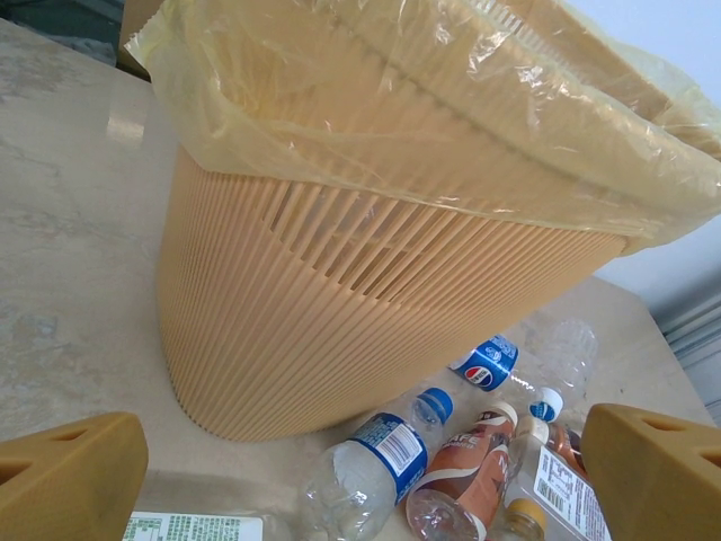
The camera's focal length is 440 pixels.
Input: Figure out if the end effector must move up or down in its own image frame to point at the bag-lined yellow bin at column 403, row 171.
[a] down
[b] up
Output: b
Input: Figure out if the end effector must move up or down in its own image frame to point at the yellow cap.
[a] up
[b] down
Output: b
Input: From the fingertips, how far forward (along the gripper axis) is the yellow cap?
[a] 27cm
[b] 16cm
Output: b
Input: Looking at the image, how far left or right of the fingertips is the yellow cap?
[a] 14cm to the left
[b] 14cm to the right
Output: b
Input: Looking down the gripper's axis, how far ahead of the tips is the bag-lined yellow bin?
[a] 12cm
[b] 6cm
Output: b
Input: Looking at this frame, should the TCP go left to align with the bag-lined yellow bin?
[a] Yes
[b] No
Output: b
